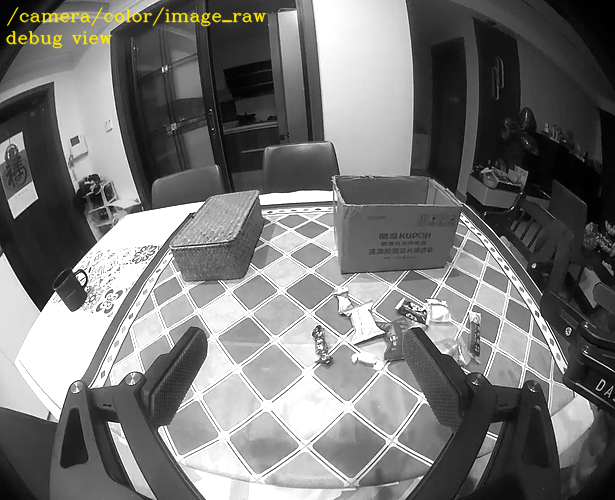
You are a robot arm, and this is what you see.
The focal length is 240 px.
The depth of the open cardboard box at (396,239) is 15.9 inches.
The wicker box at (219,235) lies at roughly 17.5 inches from the camera.
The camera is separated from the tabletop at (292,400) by 10.9 inches.
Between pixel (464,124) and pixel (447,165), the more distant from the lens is pixel (447,165).
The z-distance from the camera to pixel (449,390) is 2.5 inches.
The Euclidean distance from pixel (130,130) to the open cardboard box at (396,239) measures 82.0 inches.
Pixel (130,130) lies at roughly 51.4 inches from the camera.
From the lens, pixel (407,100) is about 45.0 inches away.
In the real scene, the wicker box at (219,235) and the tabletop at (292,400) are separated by 12.9 inches, point to point.
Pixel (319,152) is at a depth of 43.8 inches.
